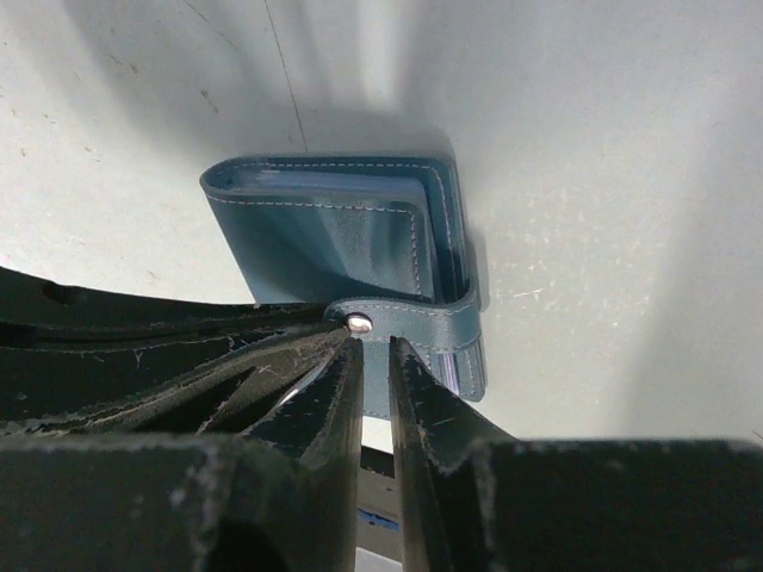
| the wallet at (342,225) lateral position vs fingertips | left: 0.009m |
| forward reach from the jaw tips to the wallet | 0.023m |
